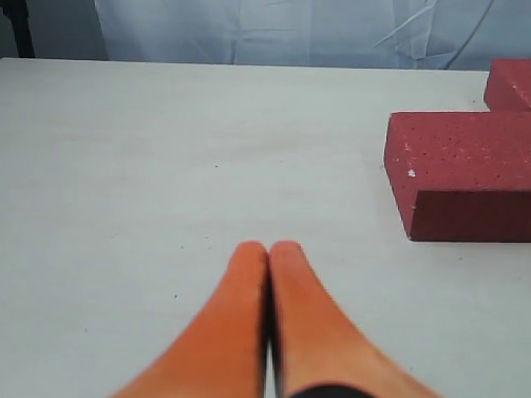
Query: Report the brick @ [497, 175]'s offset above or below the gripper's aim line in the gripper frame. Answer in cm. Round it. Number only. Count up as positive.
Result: -8
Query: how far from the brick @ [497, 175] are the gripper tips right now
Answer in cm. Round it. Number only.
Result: 31
